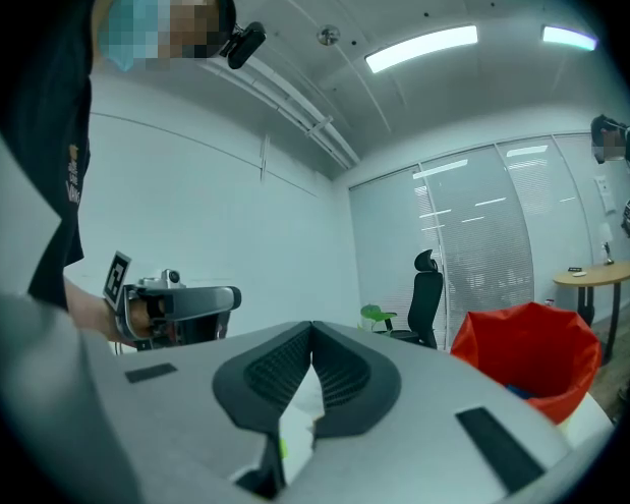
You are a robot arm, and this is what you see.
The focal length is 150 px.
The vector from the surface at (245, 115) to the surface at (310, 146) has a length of 1.17 meters.
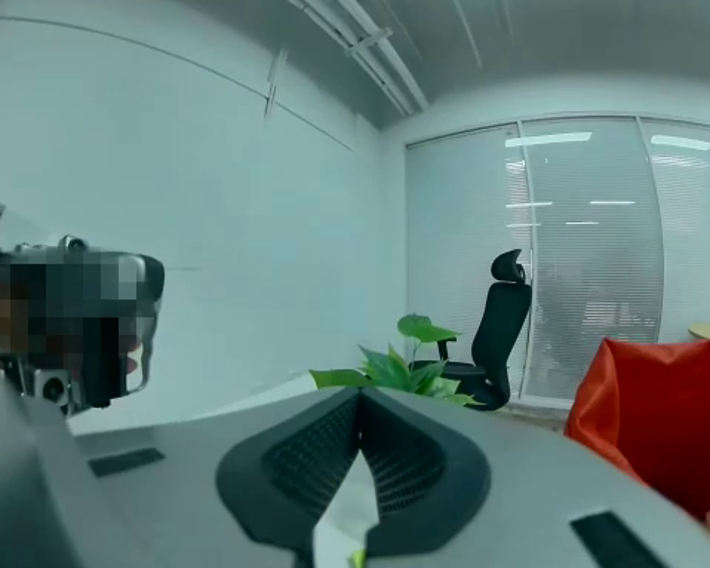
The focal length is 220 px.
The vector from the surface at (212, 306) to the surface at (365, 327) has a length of 1.28 meters.
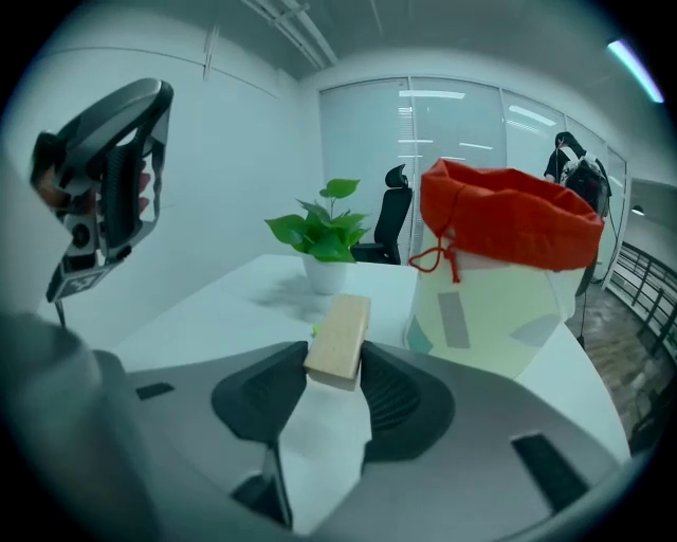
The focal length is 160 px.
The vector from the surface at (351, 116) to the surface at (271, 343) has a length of 2.24 meters.
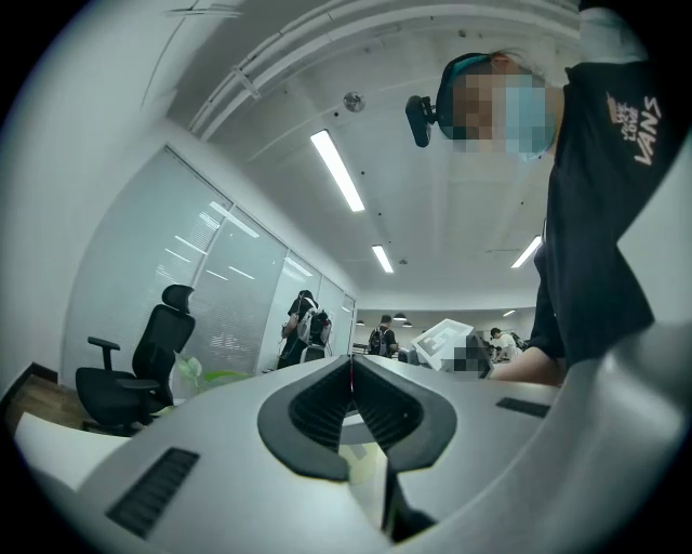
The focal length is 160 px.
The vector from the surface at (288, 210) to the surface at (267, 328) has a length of 1.95 meters.
